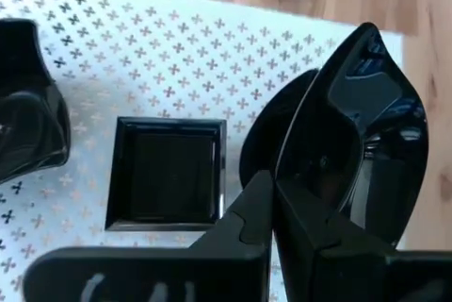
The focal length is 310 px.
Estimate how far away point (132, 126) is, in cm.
17.6
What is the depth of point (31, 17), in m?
0.201
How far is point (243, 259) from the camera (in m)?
0.035
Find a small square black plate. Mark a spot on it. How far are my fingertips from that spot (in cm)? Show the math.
Where the fingertips would meet: pixel (277, 188), depth ≈ 11.0 cm
Small square black plate: pixel (168, 171), depth ≈ 17.3 cm
Ahead = object depth - fingertip depth = 17.3 - 11.0 = 6.3 cm
Right of the fingertips ≈ -5.6 cm
Down from the fingertips ≈ 0.1 cm
Distance = sqrt(ahead^2 + right^2 + down^2) = sqrt(6.3^2 + (-5.6)^2 + 0.1^2) = 8.4 cm
